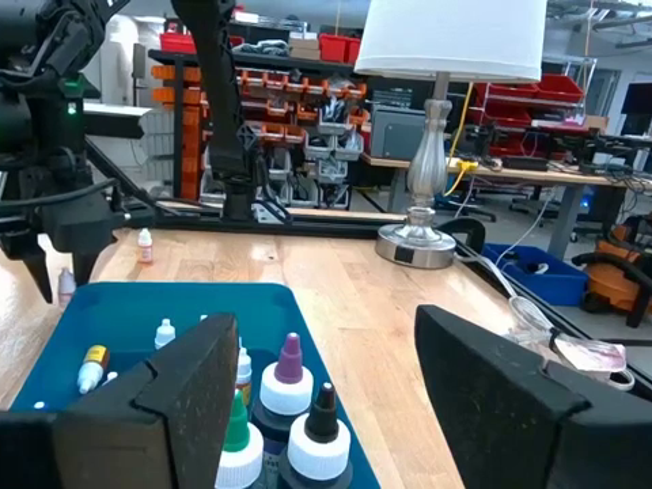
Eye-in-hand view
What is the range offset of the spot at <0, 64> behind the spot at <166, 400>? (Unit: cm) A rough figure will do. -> Subtracting the depth of the spot at <166, 400> from that of the spot at <0, 64> gives 28 cm.
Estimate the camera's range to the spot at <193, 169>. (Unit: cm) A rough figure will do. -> The distance from the camera to the spot at <193, 169> is 297 cm.
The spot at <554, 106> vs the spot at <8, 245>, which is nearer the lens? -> The spot at <554, 106> and the spot at <8, 245> differ in depth, and the closer of them is the spot at <8, 245>.
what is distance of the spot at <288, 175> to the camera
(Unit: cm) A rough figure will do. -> The camera sees the spot at <288, 175> at a depth of 233 cm.
